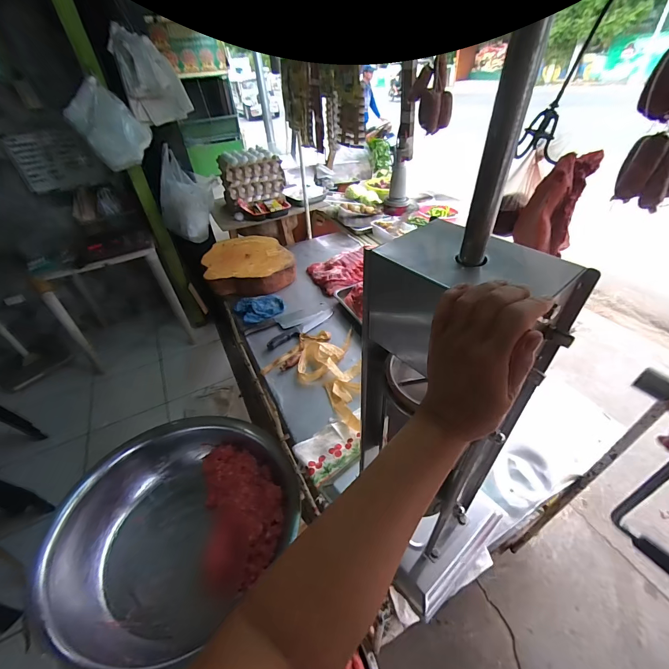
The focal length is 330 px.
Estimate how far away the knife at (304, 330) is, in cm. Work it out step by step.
Edge pixels: (266, 348), (333, 312)
Real span across the line of sight ≈ 28.2 cm
Span in the image = √((333 - 266)² + (348 - 312)²) = 76 px
Depth = focal length · real span / span in the image = 330 · 28.2 / 76 = 122.4 cm
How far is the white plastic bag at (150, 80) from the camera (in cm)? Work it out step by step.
Edge pixels: (113, 21), (163, 125)
Real span across the line of sight ≈ 50.5 cm
Span in the image = √((163 - 113)² + (125 - 21)²) = 115 px
Depth = focal length · real span / span in the image = 330 · 50.5 / 115 = 144.9 cm
